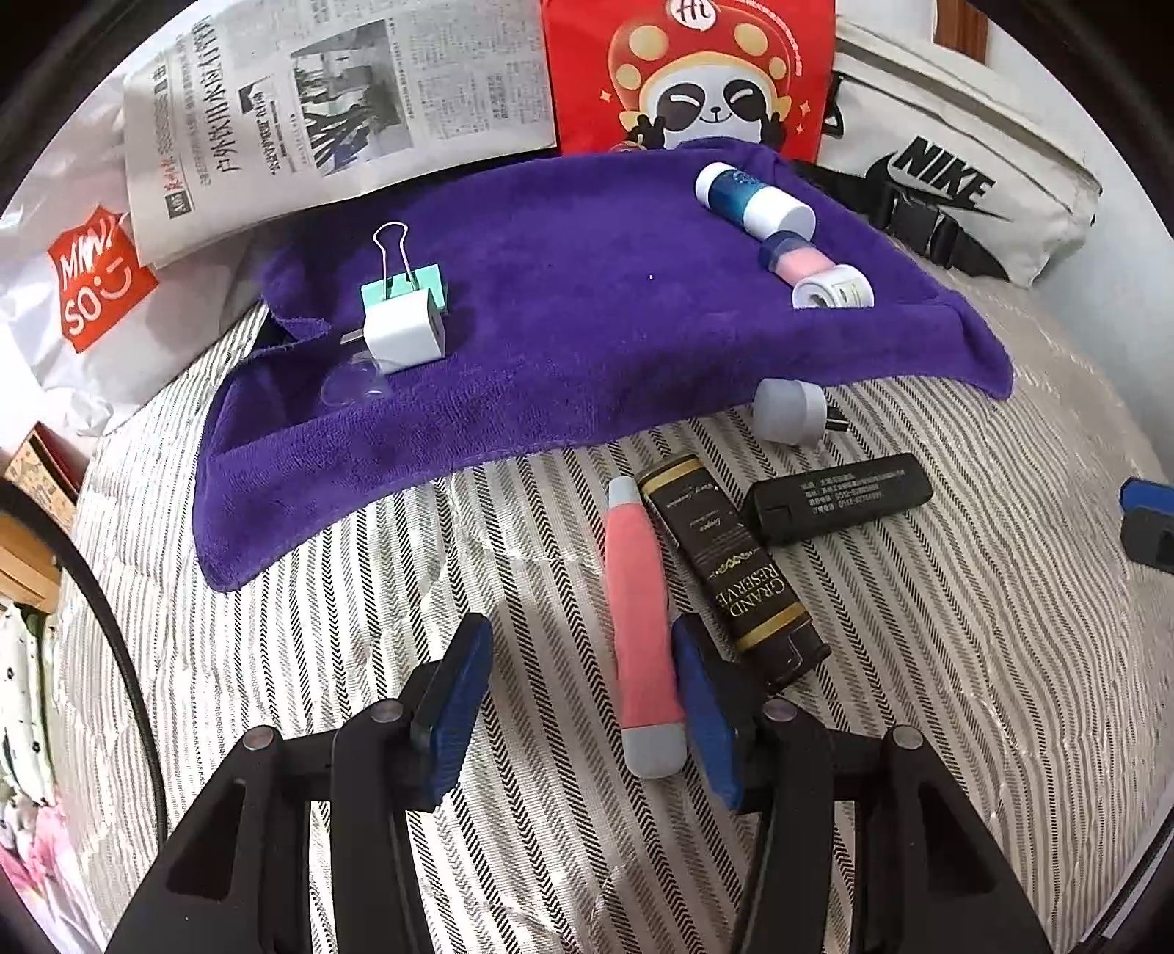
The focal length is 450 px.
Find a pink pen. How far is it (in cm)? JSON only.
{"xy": [633, 571], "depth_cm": 12.4}
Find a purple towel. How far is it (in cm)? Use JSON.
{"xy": [609, 310], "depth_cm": 18.9}
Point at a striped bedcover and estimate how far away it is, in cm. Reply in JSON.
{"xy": [552, 823], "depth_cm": 10.0}
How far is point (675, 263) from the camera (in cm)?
20.7
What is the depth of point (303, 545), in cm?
14.9
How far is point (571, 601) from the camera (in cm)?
13.2
